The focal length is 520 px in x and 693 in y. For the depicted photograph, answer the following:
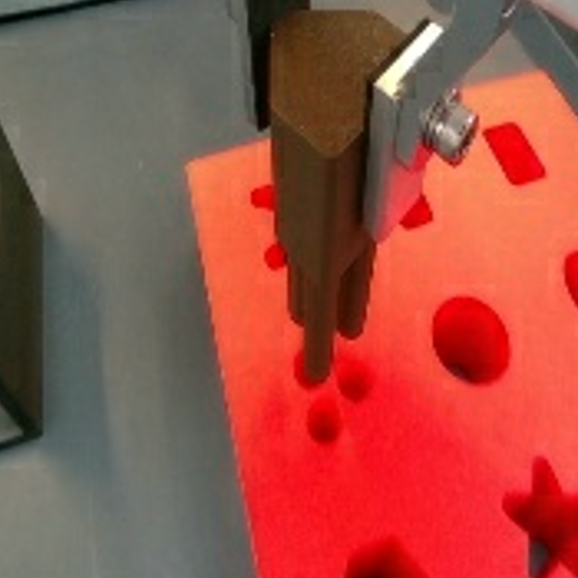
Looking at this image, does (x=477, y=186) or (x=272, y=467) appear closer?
(x=272, y=467)

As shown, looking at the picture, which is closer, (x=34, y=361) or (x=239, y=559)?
(x=239, y=559)

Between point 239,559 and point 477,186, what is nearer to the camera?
point 239,559

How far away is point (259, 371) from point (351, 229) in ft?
0.339

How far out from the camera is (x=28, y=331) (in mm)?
274

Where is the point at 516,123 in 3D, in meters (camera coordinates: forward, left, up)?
(0.295, -0.134, 0.073)

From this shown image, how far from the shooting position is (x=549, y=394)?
0.222m

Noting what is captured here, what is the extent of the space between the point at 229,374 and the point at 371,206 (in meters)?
0.117

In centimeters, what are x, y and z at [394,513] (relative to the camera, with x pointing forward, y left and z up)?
(20.2, -4.1, -6.5)

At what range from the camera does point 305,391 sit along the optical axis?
0.224 metres

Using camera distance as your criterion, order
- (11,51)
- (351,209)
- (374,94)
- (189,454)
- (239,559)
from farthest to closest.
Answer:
(11,51) → (189,454) → (239,559) → (351,209) → (374,94)

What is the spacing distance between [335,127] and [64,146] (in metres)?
0.301

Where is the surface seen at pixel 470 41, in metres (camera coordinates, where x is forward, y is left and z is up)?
(0.096, -0.035, 0.036)

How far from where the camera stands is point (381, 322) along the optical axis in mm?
239

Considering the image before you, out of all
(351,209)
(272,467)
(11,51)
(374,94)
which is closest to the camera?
(374,94)

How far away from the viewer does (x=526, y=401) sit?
0.725ft

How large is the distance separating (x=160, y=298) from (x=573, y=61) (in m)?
0.342

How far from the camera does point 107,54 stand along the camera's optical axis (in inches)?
15.97

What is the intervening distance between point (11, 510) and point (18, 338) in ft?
0.203

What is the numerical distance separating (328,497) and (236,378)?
0.055 m

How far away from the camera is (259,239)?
0.854 feet

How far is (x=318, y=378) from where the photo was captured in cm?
20.1

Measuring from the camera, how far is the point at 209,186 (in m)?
0.277
